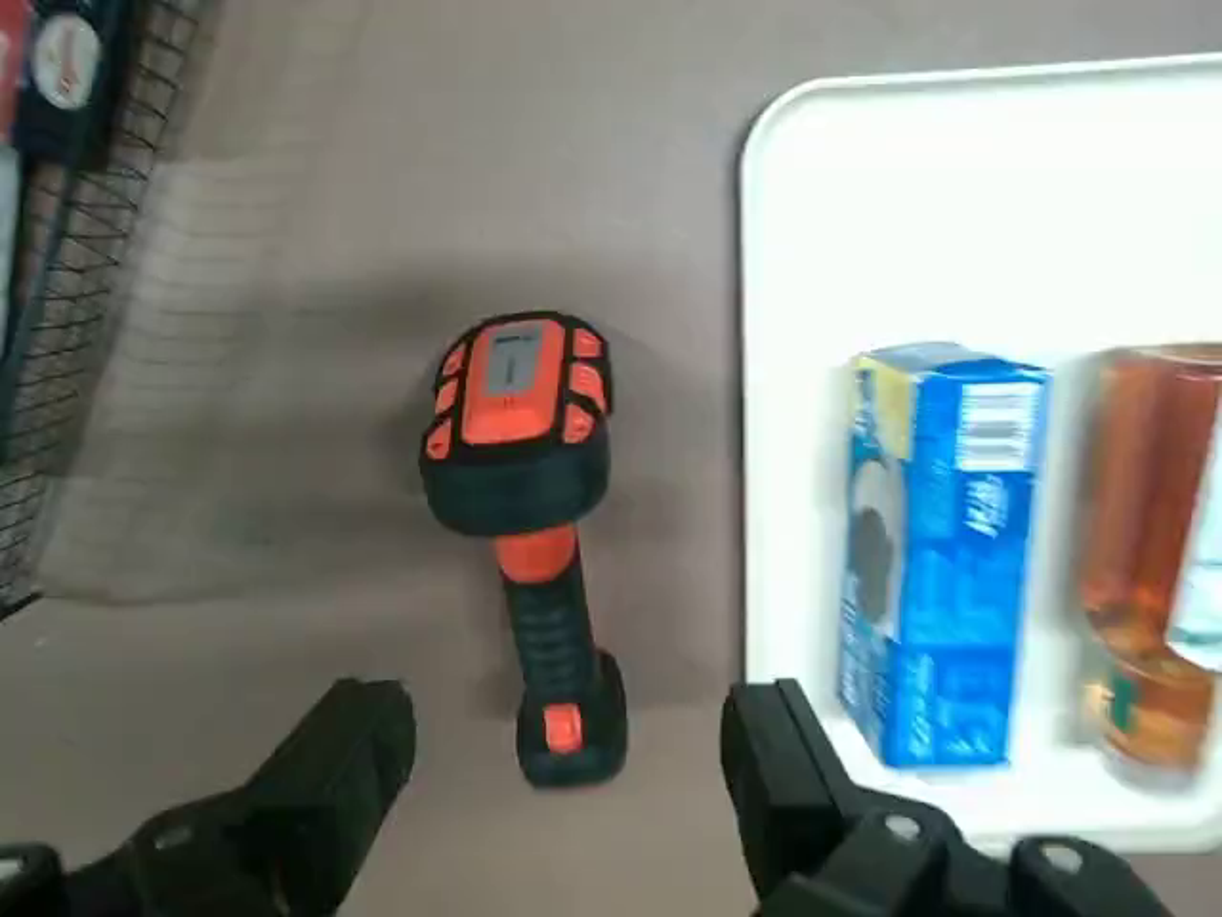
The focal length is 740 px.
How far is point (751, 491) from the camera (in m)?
0.341
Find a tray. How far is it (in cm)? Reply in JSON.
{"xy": [1024, 211], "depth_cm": 30.8}
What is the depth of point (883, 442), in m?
0.302
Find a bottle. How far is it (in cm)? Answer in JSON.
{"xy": [1152, 545], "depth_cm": 30.2}
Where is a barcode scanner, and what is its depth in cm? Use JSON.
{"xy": [516, 449], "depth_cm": 24.4}
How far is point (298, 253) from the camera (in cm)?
32.0
